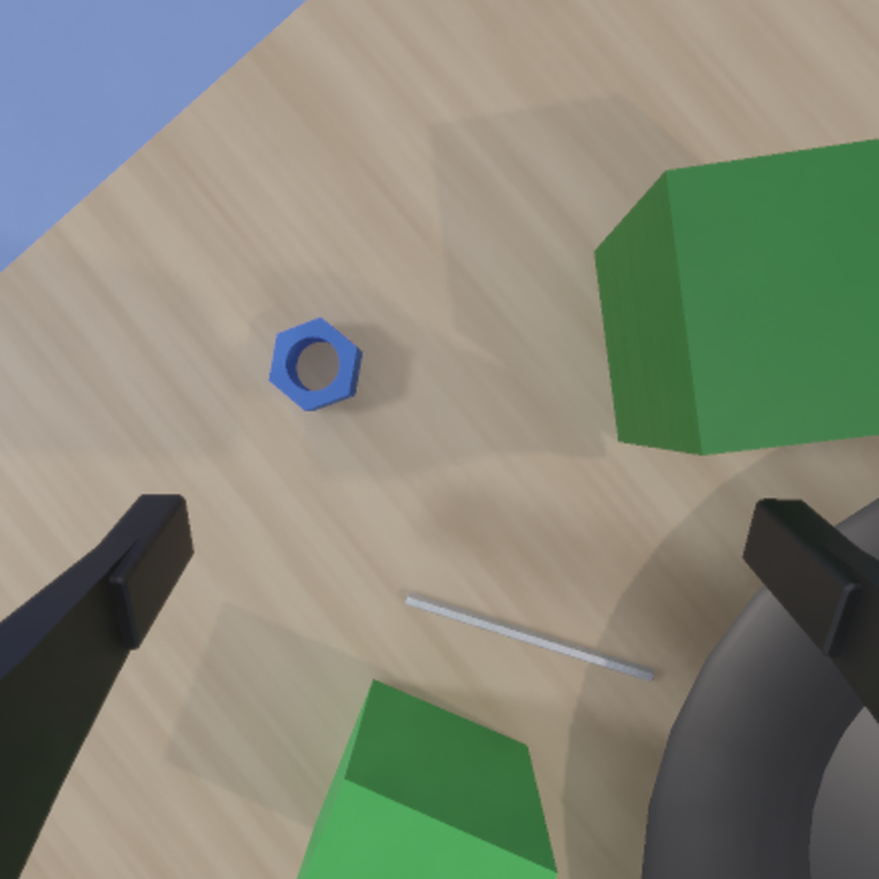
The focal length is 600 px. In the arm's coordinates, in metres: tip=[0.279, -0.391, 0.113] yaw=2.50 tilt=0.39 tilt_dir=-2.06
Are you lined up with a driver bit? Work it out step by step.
Driver bit: at (529, 636)
Where the gripper would land: (463, 498)
Offset right in the picture: about 0.015 m
Offset up in the picture: about -0.032 m
Picture right, in the arm's axes = (cos(yaw), sin(yaw)) = (cos(2.50), sin(2.50)) = (-0.801, 0.598)
Picture up, in the arm's axes = (-sin(yaw), cos(yaw)) = (-0.598, -0.801)
Move = offset right * picture right + offset up * picture up = 0.015 * (-0.801, 0.598) + (-0.032) * (-0.598, -0.801) = (0.007, 0.035) m
Goal = tip + move = (0.279, -0.391) + (0.007, 0.035) = (0.286, -0.356) m
Distance to move = sqrt(0.007^2 + 0.035^2) = 0.036 m
Lined up (within 0.02 m)? 0.036 >= 0.02, so no
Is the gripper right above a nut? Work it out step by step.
Nut: at (292, 353)
Where the gripper would land: (463, 498)
Offset right in the picture: about -0.042 m
Offset up in the picture: about 0.035 m
Picture right, in the arm's axes = (cos(yaw), sin(yaw)) = (cos(2.50), sin(2.50)) = (-0.801, 0.598)
Picture up, in the arm's axes = (-sin(yaw), cos(yaw)) = (-0.598, -0.801)
Move = offset right * picture right + offset up * picture up = -0.042 * (-0.801, 0.598) + 0.035 * (-0.598, -0.801) = (0.013, -0.053) m
Goal = tip + move = (0.279, -0.391) + (0.013, -0.053) = (0.292, -0.444) m
Distance to move = sqrt(0.013^2 + (-0.053)^2) = 0.055 m
Lined up (within 0.02 m)? 0.055 >= 0.02, so no
